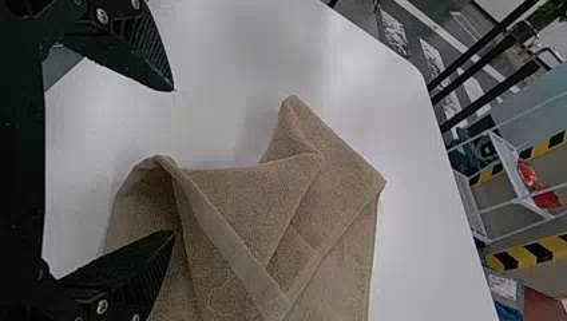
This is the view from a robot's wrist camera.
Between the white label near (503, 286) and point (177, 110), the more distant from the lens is the white label near (503, 286).
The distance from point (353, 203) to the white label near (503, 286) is 1915 mm.
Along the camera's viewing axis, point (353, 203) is 347 mm out.
